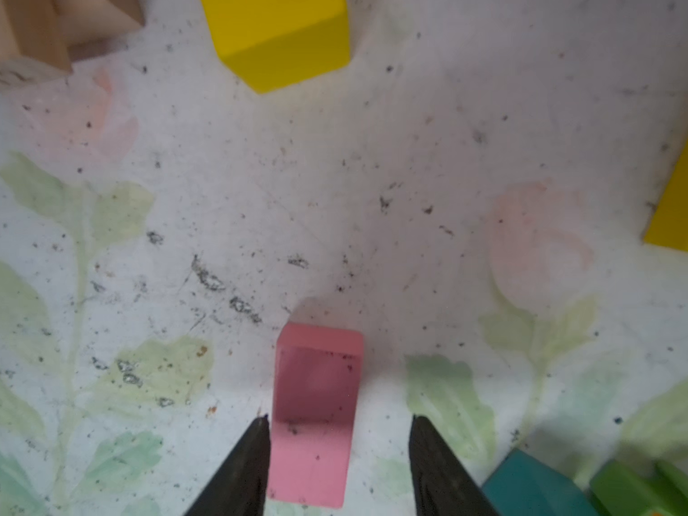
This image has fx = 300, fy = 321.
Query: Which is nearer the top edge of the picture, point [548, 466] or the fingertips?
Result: The fingertips are nearer the top of the picture than point [548, 466].
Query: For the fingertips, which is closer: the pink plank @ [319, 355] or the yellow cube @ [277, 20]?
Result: Pretty sure it's the pink plank.
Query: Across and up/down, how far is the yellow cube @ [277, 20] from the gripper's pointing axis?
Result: Shift 0.012 m to the left and 0.101 m up.
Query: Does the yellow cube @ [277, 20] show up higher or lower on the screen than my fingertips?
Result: In the camera image, the yellow cube @ [277, 20] appears higher than the fingertips.
